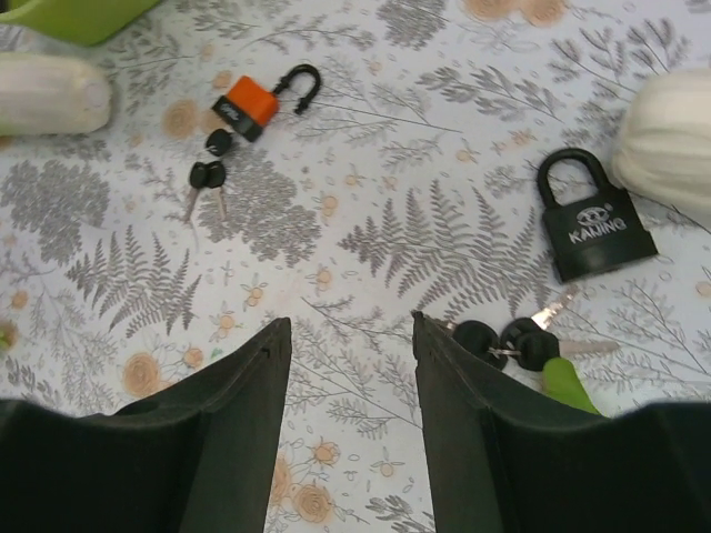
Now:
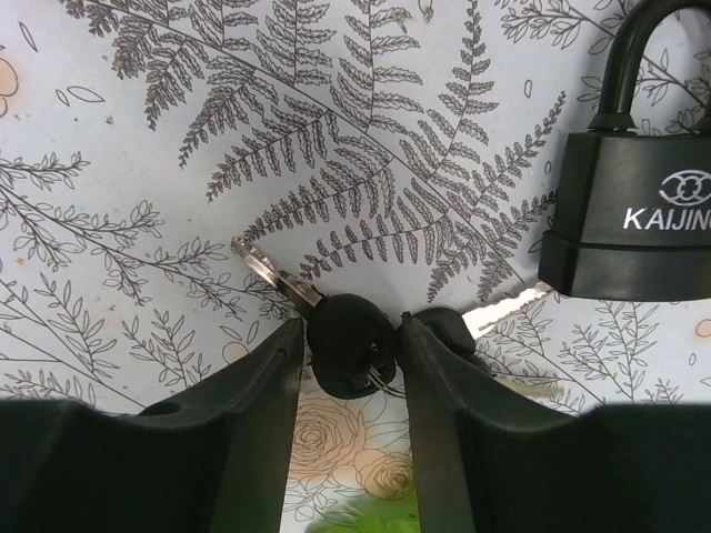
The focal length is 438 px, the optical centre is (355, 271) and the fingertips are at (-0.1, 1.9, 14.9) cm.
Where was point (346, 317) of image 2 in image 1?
[469, 330]
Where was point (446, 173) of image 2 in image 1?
[494, 256]
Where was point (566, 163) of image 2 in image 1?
[544, 231]
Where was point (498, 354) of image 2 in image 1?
[568, 338]
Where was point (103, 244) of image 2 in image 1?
[363, 329]
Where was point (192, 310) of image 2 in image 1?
[402, 351]
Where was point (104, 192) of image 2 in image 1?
[361, 307]
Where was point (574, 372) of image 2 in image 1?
[628, 339]
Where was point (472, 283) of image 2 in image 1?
[532, 302]
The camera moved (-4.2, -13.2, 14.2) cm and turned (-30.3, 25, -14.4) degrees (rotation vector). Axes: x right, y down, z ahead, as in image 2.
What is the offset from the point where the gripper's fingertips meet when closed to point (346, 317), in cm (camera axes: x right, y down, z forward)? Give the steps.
In image 1: (469, 330)
Lens distortion: small
Corrected for the turn = (469, 330) rotated by (30.3, -25, 14.4) degrees = (285, 91)
Parallax in y = 91 - 317 = -226 px
Pixels from centre = 91 - 271 = -180 px
Depth = (focal length * move down - pixels from centre * move ahead) / parallax = (438 * (-13.2) - (-180) * 14.2) / (-226) = (-5781.6 - (-2556)) / (-226) = -3225.6 / (-226) = 14.3 cm
Right of the camera = (x - centre x) * depth / focal length = (346 - 355) * 14.3 / 438 = -0.3 cm
Down from the camera = (y - centre y) * depth / focal length = (317 - 271) * 14.3 / 438 = 1.5 cm
Offset = (right, down, depth) - fingertips = (-0.3, 1.5, 14.3) - (-0.1, 1.9, 14.9) = (-0.2, -0.4, -0.6) cm
Is that point where the fingertips would close? yes
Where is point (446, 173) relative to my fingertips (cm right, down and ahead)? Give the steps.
In image 1: (494, 256)
Lens distortion: small
Corrected for the turn = (494, 256) rotated by (30.3, -25, 14.4) degrees = (334, 17)
Parallax in y = 17 - 173 = -156 px
Pixels from centre = 17 - 271 = -254 px
Depth = (focal length * move down - pixels from centre * move ahead) / parallax = (438 * (-13.2) - (-254) * 14.2) / (-156) = (-5781.6 - (-3606.8)) / (-156) = -2174.8 / (-156) = 13.9 cm
Right of the camera = (x - centre x) * depth / focal length = (446 - 355) * 13.9 / 438 = 2.9 cm
Down from the camera = (y - centre y) * depth / focal length = (173 - 271) * 13.9 / 438 = -3.1 cm
Offset = (right, down, depth) - fingertips = (2.9, -3.1, 13.9) - (-0.1, 1.9, 14.9) = (3.0, -5.0, -1.0) cm
Is that point where the fingertips would close? no
